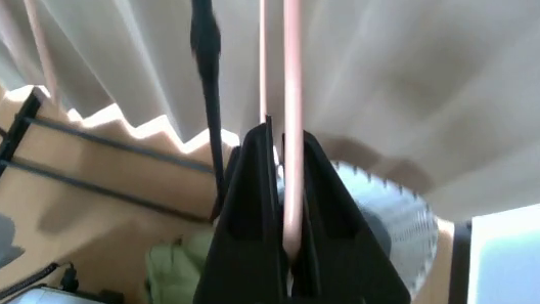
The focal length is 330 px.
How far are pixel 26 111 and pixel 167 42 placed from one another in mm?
798

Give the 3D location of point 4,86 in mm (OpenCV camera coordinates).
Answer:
(-941, -232, 1115)

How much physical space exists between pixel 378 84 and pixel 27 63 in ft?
3.013

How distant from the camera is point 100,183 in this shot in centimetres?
109.2

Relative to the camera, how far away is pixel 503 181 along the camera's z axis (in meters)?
0.832

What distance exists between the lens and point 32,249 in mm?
1002

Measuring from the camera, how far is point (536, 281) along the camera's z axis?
2.761ft

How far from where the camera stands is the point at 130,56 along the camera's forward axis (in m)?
0.804

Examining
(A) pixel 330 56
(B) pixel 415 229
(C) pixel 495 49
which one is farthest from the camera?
(B) pixel 415 229

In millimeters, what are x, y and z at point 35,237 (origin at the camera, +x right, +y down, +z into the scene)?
(-749, 274, 1013)

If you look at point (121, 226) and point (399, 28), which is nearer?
point (399, 28)

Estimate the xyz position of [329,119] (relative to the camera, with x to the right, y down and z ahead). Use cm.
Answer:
(13.8, -7.6, 77.7)

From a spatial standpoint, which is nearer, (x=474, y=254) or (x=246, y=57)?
(x=246, y=57)

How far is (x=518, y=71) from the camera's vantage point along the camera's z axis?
50.0cm

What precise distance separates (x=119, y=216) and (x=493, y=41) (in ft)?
3.493

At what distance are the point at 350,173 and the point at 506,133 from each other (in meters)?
0.303

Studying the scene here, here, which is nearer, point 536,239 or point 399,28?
point 399,28

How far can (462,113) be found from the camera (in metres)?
0.626

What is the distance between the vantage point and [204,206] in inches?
43.29

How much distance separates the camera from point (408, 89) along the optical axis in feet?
1.983

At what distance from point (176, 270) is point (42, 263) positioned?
2.276 ft

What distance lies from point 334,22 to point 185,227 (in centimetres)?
80.9

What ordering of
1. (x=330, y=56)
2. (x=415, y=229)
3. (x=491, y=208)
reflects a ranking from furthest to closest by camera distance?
(x=491, y=208), (x=415, y=229), (x=330, y=56)
